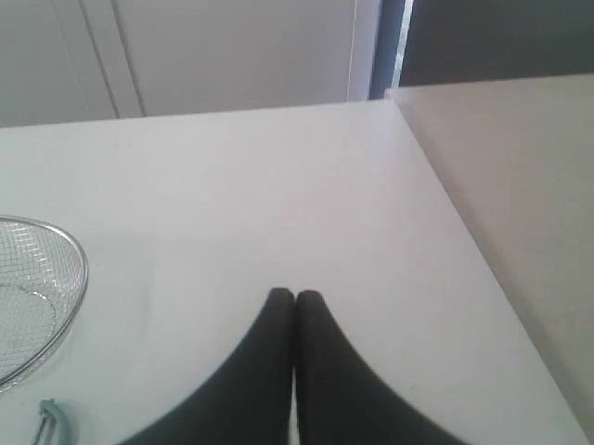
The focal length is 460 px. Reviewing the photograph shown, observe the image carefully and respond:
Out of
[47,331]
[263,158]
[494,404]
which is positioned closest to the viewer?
[494,404]

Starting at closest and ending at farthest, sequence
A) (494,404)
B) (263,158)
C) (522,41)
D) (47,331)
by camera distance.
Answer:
(494,404) → (47,331) → (263,158) → (522,41)

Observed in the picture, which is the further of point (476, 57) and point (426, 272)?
point (476, 57)

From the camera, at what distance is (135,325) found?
458mm

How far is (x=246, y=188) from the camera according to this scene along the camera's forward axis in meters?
0.60

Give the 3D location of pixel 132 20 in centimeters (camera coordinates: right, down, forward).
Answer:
(-27.8, -30.9, 78.7)

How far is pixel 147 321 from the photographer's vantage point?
46.1 cm

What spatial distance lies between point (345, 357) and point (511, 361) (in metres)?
0.40

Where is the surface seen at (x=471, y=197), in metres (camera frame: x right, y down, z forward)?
(0.219, -0.005, 0.575)

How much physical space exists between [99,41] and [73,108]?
0.500 ft

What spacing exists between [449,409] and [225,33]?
69.0 centimetres

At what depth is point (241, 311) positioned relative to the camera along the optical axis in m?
0.46

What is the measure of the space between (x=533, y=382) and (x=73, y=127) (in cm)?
69.0

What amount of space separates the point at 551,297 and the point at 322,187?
0.28 m

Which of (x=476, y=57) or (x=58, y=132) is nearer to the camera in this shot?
(x=58, y=132)

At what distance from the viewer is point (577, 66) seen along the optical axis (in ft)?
3.41

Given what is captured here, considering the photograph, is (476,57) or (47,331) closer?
(47,331)

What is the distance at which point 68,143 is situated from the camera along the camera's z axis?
0.69m

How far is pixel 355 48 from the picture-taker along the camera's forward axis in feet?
2.83

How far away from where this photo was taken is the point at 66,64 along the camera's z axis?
32.44 inches

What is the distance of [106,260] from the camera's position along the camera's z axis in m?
0.52

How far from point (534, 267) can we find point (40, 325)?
0.51m

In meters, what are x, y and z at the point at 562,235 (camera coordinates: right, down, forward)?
(0.302, 0.039, 0.522)
